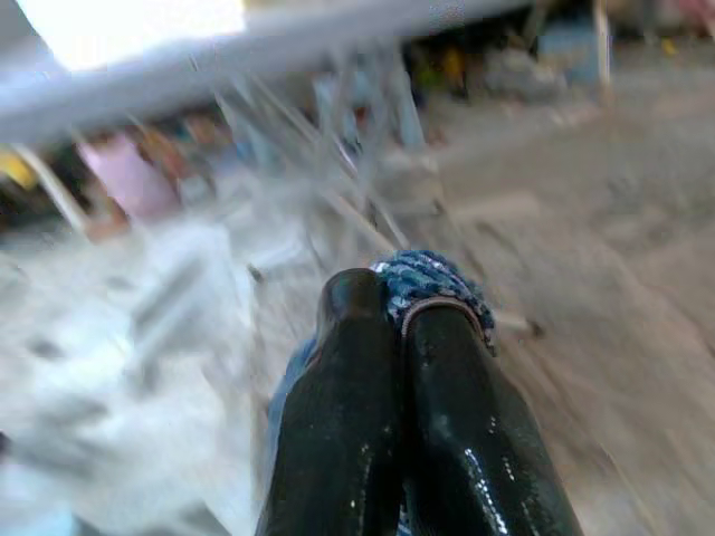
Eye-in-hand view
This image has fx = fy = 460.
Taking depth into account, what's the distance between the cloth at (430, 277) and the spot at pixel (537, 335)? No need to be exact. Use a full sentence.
The distance separating the cloth at (430, 277) and the spot at pixel (537, 335) is roughly 96 centimetres.

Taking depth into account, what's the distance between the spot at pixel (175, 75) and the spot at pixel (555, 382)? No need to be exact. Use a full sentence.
The distance separating the spot at pixel (175, 75) and the spot at pixel (555, 382) is roughly 82 centimetres.

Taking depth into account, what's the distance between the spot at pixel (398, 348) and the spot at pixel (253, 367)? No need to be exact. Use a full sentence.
The distance separating the spot at pixel (398, 348) and the spot at pixel (253, 367) is roughly 106 centimetres.

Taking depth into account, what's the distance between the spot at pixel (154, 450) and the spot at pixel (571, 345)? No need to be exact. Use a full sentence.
The distance separating the spot at pixel (154, 450) and the spot at pixel (571, 345) is roughly 90 centimetres.

